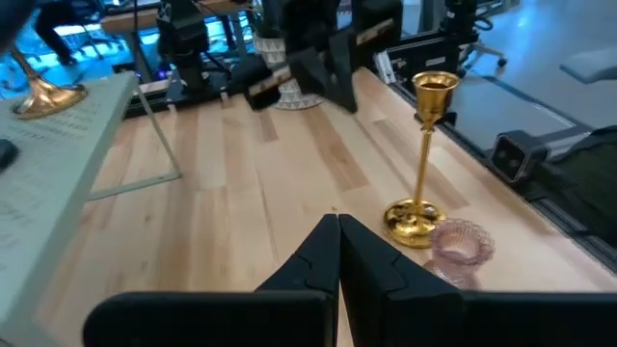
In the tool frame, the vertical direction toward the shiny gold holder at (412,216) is down.
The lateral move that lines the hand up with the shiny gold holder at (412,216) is 3.7 inches right.
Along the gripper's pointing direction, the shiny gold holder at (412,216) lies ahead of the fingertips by 7.7 inches.
